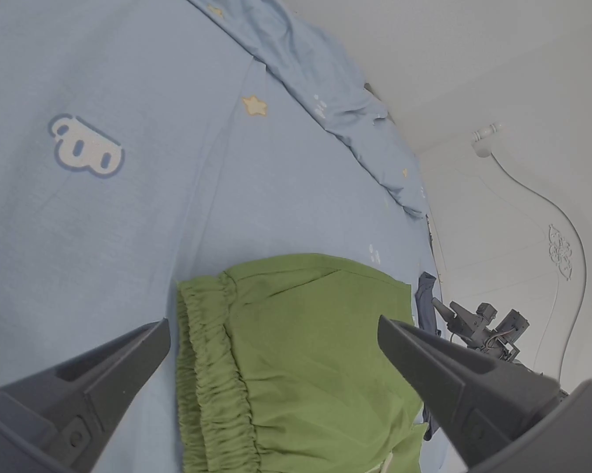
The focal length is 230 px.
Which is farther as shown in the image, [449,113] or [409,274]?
[449,113]

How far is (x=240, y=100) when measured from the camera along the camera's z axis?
22.2cm

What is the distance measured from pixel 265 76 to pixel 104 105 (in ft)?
0.800

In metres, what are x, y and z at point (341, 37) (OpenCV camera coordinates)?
(0.287, -1.109, 0.995)

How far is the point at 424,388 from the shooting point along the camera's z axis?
66 mm

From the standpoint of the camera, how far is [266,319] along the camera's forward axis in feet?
0.546

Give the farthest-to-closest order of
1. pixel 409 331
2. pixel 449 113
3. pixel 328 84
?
pixel 449 113 → pixel 328 84 → pixel 409 331

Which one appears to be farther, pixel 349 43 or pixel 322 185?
pixel 349 43

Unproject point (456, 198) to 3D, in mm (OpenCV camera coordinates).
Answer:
(797, -170, 991)

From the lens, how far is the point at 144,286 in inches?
4.45

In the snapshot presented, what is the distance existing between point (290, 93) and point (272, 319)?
33.8 centimetres

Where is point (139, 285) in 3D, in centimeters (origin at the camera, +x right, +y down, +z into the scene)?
(-8.7, 3.0, 11.1)

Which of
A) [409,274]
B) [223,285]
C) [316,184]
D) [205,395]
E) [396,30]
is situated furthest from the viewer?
[396,30]

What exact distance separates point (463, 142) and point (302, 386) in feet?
4.590

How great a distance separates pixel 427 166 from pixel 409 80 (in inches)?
24.89

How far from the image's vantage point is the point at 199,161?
0.163 meters

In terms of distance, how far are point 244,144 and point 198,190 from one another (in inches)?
3.19

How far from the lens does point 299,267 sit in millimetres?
205

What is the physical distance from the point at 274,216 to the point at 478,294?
1.017 m

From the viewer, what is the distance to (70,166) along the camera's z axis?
0.290 ft

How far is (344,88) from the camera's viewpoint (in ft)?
1.370

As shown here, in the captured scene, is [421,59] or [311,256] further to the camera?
[421,59]

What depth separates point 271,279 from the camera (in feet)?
0.584
